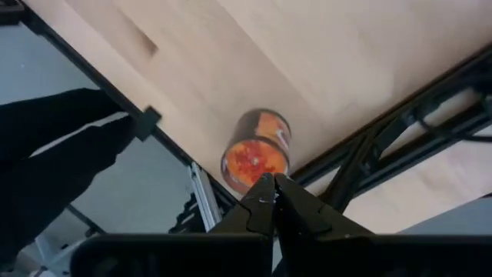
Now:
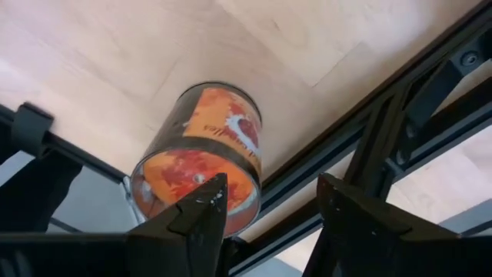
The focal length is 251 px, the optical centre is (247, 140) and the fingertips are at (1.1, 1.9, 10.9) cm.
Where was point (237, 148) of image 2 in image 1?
[280, 146]
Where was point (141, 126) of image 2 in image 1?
[215, 128]
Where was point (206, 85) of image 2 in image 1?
[262, 111]
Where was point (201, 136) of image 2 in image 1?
[263, 136]
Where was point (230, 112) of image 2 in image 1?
[277, 127]
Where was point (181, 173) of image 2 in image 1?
[245, 156]
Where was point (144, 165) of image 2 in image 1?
[229, 149]
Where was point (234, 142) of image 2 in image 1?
[279, 142]
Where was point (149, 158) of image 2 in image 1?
[232, 145]
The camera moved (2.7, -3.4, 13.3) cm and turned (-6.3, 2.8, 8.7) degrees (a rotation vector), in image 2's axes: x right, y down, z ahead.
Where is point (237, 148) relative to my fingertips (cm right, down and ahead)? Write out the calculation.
Match in image 1: (280, 146)
Lens distortion: small
Without the rotation = (280, 146) rotated by (6.3, -2.8, -8.7) degrees = (266, 114)
Parallax in y = 114 - 148 = -34 px
Pixels from centre = 114 - 140 = -26 px
Depth = (focal length * move down - pixels from centre * move ahead) / parallax = (251 * (-3.4) - (-26) * 13.3) / (-34) = (-853.4 - (-345.8)) / (-34) = -507.6 / (-34) = 14.9 cm
Right of the camera = (x - centre x) * depth / focal length = (237 - 247) * 14.9 / 251 = -0.6 cm
Down from the camera = (y - centre y) * depth / focal length = (148 - 140) * 14.9 / 251 = 0.5 cm
From the fingertips = (right, down, depth) - fingertips = (-0.6, 0.5, 14.9) - (1.1, 1.9, 10.9) = (-1.7, -1.4, 4.0) cm
Would the fingertips close on that exact spot? no
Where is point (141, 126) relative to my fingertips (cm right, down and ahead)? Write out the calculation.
Match in image 1: (215, 128)
Lens distortion: small
Without the rotation = (215, 128) rotated by (6.3, -2.8, -8.7) degrees = (198, 106)
Parallax in x = 198 - 141 = 57 px
Pixels from centre = 198 - 247 = -49 px
Depth = (focal length * move right - pixels from centre * move ahead) / parallax = (251 * 2.7 - (-49) * 13.3) / 57 = (677.7 - (-651.7)) / 57 = 1329.4 / 57 = 23.3 cm
Right of the camera = (x - centre x) * depth / focal length = (141 - 247) * 23.3 / 251 = -9.8 cm
Down from the camera = (y - centre y) * depth / focal length = (126 - 140) * 23.3 / 251 = -1.3 cm
From the fingertips = (right, down, depth) - fingertips = (-9.8, -1.3, 23.3) - (1.1, 1.9, 10.9) = (-10.9, -3.2, 12.4) cm
Would the fingertips close on that exact spot? no
